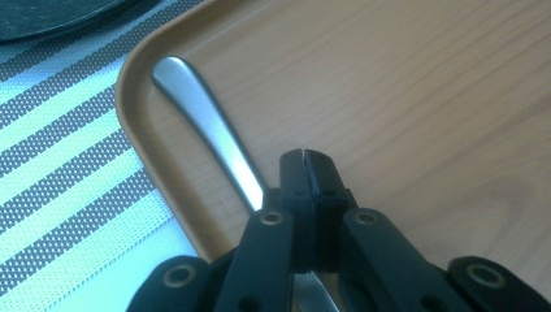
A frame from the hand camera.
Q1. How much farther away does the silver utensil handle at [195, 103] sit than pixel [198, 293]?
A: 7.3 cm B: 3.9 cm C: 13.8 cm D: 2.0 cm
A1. A: 7.3 cm

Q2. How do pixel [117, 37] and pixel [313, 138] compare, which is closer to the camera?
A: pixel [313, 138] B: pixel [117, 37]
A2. A: pixel [313, 138]

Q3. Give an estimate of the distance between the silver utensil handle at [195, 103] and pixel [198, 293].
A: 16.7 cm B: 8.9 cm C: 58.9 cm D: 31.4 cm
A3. B: 8.9 cm

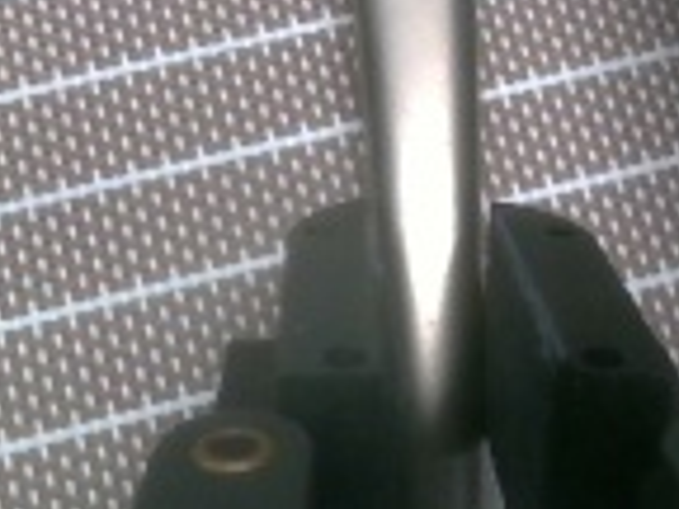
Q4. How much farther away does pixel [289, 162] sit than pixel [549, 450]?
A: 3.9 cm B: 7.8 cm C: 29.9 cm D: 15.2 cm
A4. A: 3.9 cm

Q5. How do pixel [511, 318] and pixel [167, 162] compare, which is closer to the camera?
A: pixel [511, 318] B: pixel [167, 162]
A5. A: pixel [511, 318]

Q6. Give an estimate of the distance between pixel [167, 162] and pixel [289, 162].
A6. 1.4 cm

